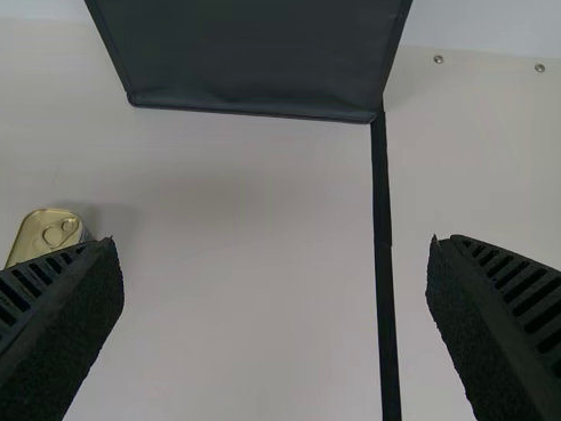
### Depth of point column 383, row 18 from the viewer? Tell me briefly.
Point column 383, row 18 sits 16.1 inches from the camera.

### point column 424, row 264 vs point column 56, row 95, which is further away
Answer in a sentence.
Of point column 424, row 264 and point column 56, row 95, the one farther from the camera is point column 56, row 95.

### How far does point column 469, row 69 lie from the point of view of this shot? Answer in a sentence.
From the lens, point column 469, row 69 is about 23.0 inches away.

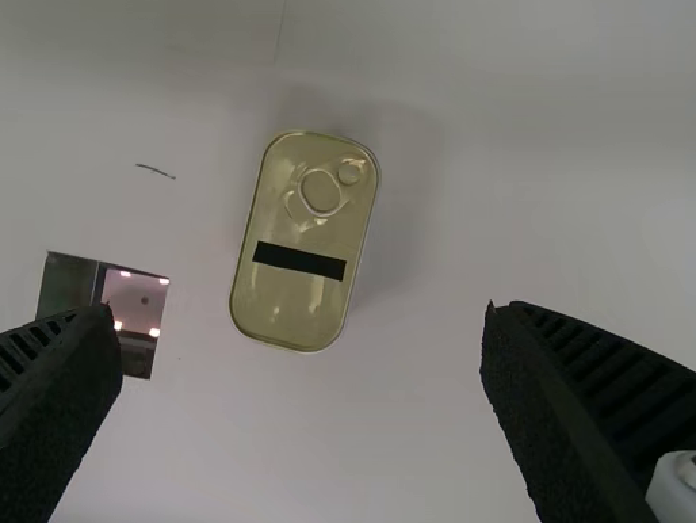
### Depth of point column 328, row 201 from the viewer? Tell me briefly.
Point column 328, row 201 sits 9.8 inches from the camera.

### How far does point column 401, row 381 lie from the point of view of this shot? Answer in a sentence.
From the lens, point column 401, row 381 is about 11.7 inches away.

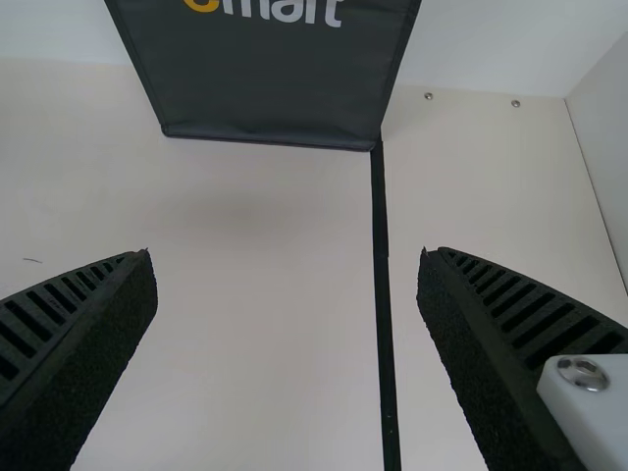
### Depth of point column 413, row 158 from the viewer? Tell me briefly.
Point column 413, row 158 sits 21.4 inches from the camera.

### How far does point column 579, row 348 lie from the point of view of this shot? Answer in a sentence.
From the lens, point column 579, row 348 is about 2.8 inches away.

